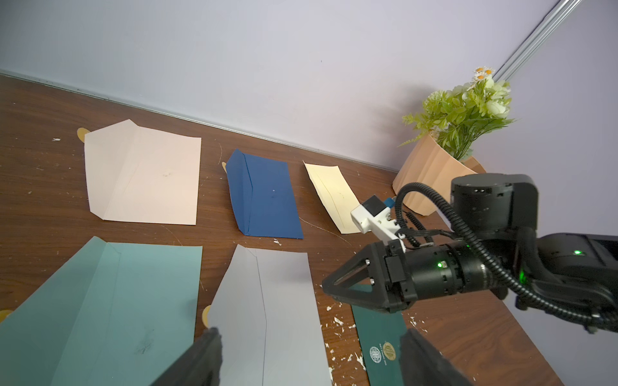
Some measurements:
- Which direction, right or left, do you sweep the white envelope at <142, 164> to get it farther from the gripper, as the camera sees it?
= left
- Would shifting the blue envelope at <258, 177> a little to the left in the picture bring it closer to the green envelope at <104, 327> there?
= yes
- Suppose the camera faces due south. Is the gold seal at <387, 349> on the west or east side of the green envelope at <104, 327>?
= west
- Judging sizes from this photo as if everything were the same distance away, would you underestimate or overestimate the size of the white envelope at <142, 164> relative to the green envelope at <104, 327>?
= underestimate
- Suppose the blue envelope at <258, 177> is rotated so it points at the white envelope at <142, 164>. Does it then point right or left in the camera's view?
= left
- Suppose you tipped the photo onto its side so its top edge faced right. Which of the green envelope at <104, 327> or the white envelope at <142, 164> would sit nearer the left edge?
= the green envelope
